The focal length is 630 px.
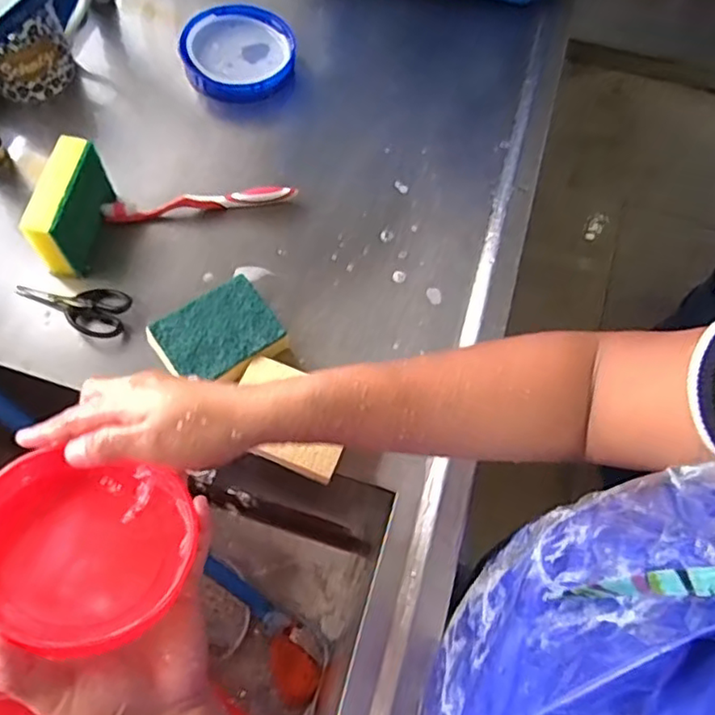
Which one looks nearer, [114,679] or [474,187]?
[114,679]

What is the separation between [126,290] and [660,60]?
6.155 ft

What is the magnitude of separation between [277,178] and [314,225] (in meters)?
0.063

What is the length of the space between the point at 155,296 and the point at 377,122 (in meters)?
0.299

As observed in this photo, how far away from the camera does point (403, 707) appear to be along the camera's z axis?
455 mm

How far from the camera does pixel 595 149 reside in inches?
70.55

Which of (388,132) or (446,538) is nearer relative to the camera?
(446,538)

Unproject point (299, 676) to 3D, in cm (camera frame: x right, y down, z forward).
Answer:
(-6.6, 35.9, 70.7)

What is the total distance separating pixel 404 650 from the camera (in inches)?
18.58

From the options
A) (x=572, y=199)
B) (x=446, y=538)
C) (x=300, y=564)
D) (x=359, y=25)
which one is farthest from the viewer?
(x=572, y=199)

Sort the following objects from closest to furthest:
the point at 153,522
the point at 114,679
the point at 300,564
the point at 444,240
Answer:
the point at 114,679 < the point at 153,522 < the point at 444,240 < the point at 300,564

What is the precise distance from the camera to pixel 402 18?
0.714 meters

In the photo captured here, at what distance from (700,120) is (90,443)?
2070 millimetres

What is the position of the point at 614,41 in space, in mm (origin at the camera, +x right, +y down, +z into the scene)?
(757, -933, 1892)

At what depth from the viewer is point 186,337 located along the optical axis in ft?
1.722

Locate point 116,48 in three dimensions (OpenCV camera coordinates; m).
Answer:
(-0.293, -0.375, 0.760)

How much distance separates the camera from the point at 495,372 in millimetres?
384

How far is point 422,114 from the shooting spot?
682mm

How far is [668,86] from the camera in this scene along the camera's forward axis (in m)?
1.874

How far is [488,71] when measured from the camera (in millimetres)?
706

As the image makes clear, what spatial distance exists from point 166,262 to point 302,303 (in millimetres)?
136

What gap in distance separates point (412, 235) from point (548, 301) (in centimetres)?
110.6

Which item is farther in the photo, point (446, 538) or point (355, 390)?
point (446, 538)
